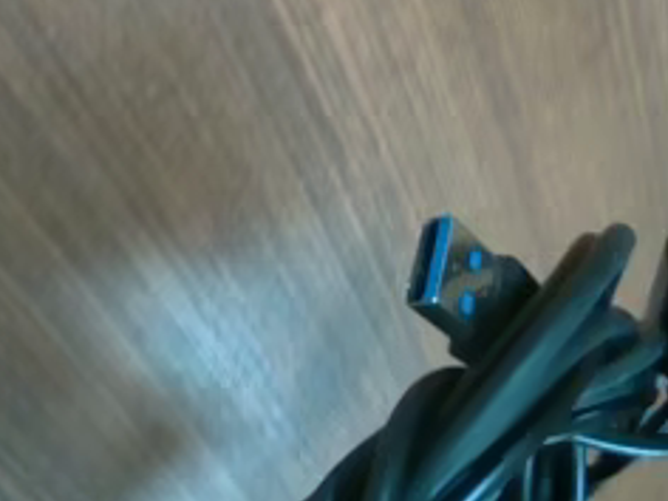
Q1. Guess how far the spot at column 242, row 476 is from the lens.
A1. ~11.9 inches

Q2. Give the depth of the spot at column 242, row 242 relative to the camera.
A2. ~10.3 inches

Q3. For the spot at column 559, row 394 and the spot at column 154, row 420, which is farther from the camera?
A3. The spot at column 154, row 420

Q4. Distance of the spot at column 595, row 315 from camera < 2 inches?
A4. No

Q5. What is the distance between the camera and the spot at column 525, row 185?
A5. ~12.2 inches

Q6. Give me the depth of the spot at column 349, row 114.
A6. ~10.3 inches

